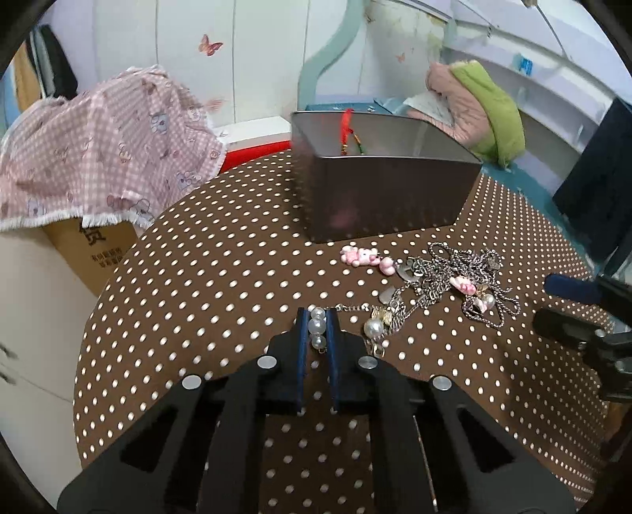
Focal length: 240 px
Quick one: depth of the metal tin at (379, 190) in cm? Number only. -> 14.9
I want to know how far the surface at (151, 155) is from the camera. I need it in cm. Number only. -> 63.7
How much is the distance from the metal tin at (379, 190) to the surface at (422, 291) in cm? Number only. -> 7.2
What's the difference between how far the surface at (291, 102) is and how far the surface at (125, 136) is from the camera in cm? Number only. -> 78.4
